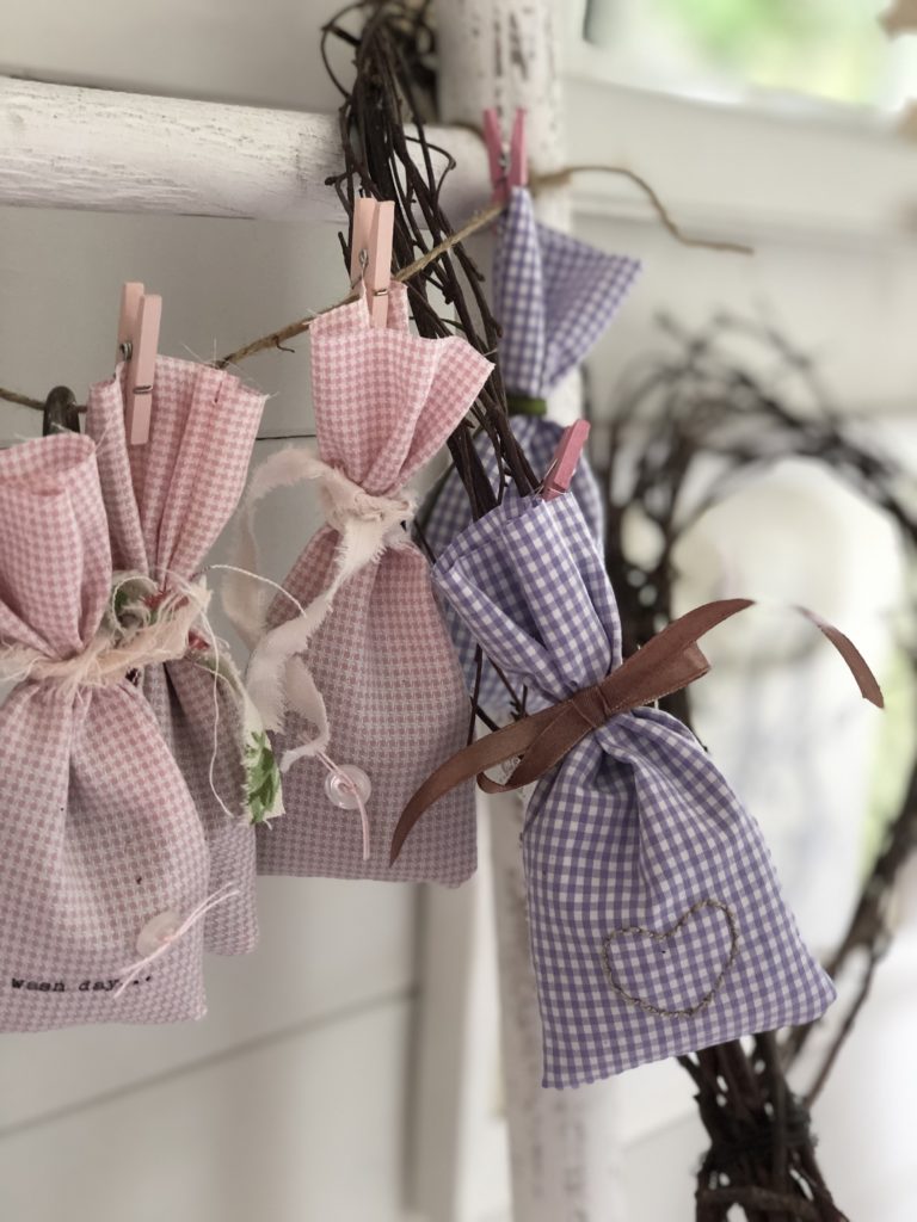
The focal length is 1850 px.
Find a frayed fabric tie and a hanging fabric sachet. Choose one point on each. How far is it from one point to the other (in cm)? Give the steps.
Frayed fabric tie: pixel (296, 634), depth ≈ 47.2 cm
Hanging fabric sachet: pixel (363, 613), depth ≈ 48.8 cm
Gap across the image ≈ 1.7 cm
Depth gap = 48.8 − 47.2 = 1.6 cm
Total distance = √(gap across the image² + depth gap²) = √(1.7² + 1.6²) = 2.3 cm
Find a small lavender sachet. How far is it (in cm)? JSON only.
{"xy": [626, 828], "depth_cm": 47.5}
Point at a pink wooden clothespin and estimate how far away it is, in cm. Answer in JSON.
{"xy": [139, 357], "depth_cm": 44.5}
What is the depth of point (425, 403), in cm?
46.9
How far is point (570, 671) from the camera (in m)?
0.469
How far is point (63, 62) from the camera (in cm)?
54.9
